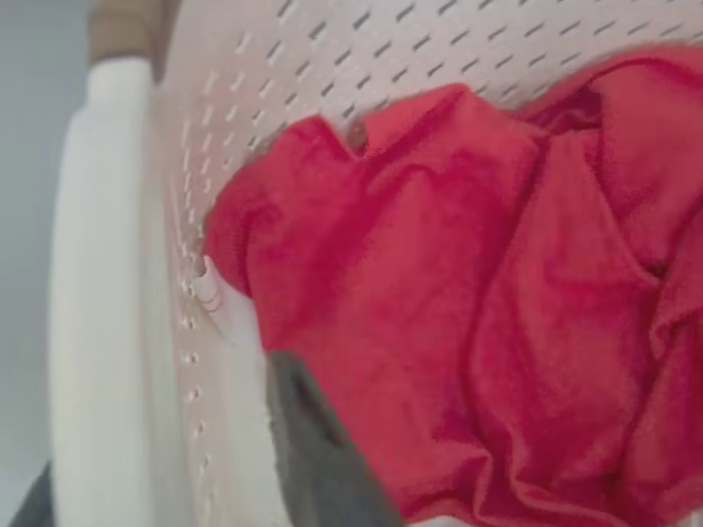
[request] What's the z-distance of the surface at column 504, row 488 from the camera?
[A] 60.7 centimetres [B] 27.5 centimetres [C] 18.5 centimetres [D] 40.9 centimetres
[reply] [C] 18.5 centimetres
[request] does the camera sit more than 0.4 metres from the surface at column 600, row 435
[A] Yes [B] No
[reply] [B] No
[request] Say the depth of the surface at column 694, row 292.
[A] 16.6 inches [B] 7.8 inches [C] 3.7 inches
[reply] [B] 7.8 inches
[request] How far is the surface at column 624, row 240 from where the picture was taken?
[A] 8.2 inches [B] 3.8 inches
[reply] [A] 8.2 inches
